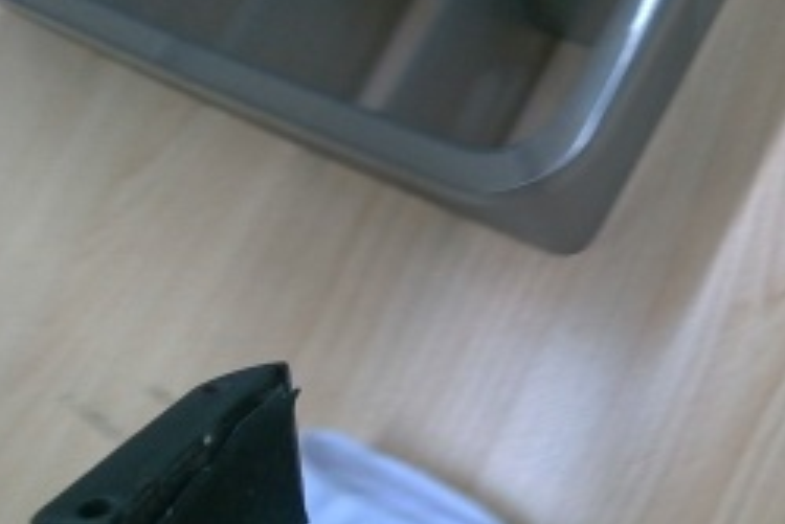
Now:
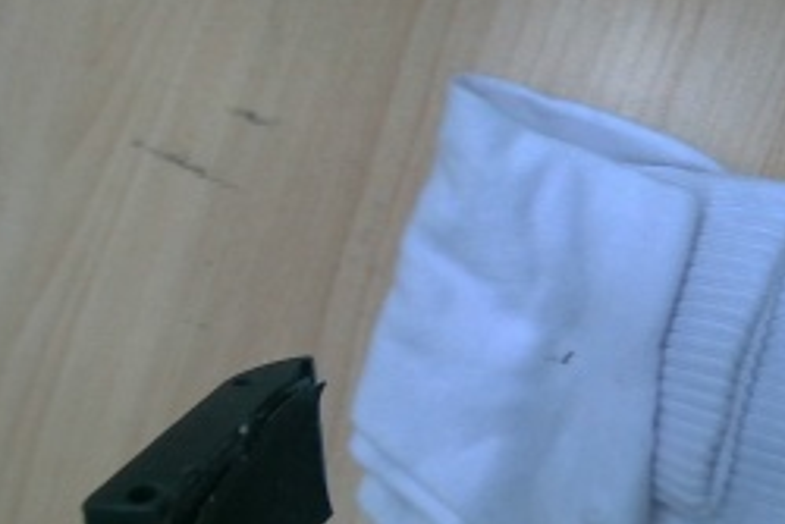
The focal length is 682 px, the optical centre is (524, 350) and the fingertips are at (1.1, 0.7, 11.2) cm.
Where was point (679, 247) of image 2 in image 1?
out of view
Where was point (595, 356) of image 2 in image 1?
out of view
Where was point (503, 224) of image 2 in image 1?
out of view
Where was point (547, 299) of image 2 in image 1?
out of view
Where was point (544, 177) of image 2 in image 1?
out of view
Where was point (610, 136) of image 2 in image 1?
[415, 495]
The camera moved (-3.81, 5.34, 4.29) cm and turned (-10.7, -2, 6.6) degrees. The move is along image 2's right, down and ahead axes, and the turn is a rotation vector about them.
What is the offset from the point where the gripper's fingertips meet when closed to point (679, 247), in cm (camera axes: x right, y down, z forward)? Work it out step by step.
Same point in image 1: out of view, so can't triangulate
Estimated depth ~ 13.7 cm
Right of the camera = (x - centre x) * depth / focal length = (679 - 524) * 13.7 / 682 = 3.1 cm
Down from the camera = (y - centre y) * depth / focal length = (247 - 350) * 13.7 / 682 = -2.1 cm
Offset = (right, down, depth) - fingertips = (3.1, -2.1, 13.7) - (1.1, 0.7, 11.2) = (2.0, -2.8, 2.5) cm
Between the fingers? no
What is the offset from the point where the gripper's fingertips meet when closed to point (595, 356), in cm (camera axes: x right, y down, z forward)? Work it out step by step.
Same point in image 1: out of view, so can't triangulate
Estimated depth ~ 14.6 cm
Right of the camera = (x - centre x) * depth / focal length = (595 - 524) * 14.6 / 682 = 1.5 cm
Down from the camera = (y - centre y) * depth / focal length = (356 - 350) * 14.6 / 682 = 0.1 cm
Offset = (right, down, depth) - fingertips = (1.5, 0.1, 14.6) - (1.1, 0.7, 11.2) = (0.4, -0.6, 3.4) cm
Between the fingers? no
